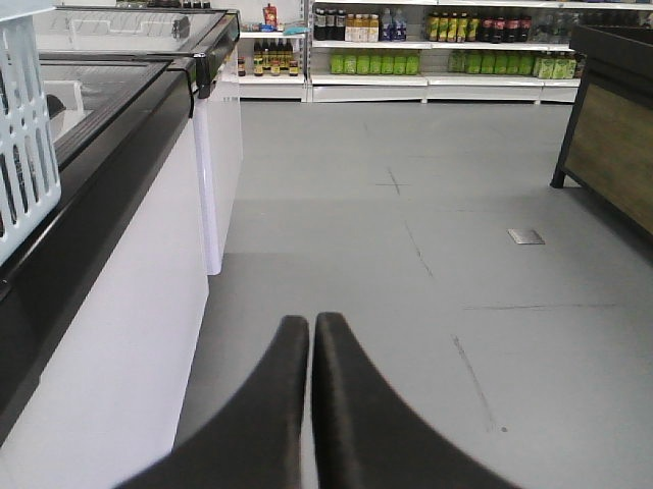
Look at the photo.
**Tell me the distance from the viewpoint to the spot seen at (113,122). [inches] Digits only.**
22.6

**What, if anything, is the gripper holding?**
Nothing

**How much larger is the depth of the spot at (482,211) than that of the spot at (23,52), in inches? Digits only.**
76.9

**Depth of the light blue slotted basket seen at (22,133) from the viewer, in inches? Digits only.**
12.8

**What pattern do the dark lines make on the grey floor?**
Thin, broken straight lines run across and along the floor like seams.

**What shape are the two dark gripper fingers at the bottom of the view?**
They are long and narrow, with rounded tips.

